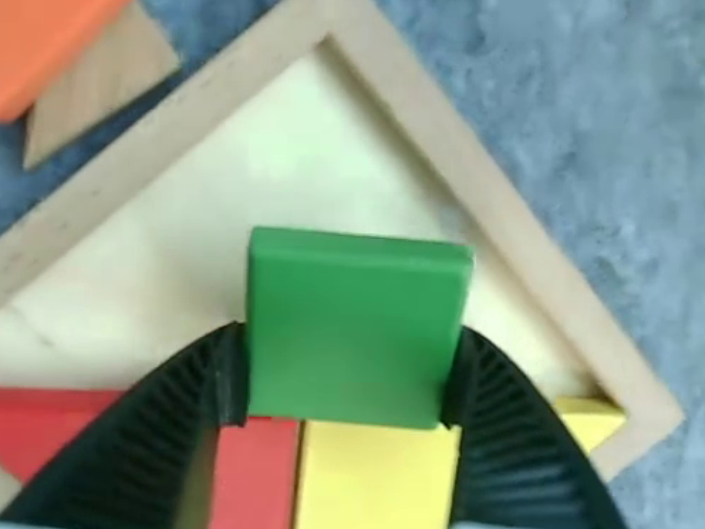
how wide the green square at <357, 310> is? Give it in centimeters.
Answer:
around 4 centimeters
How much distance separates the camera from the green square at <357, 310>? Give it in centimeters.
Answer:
around 11 centimeters
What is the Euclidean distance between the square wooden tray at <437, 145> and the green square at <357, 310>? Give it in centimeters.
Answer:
around 4 centimeters
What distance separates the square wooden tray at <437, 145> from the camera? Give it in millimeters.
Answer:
around 120 millimeters
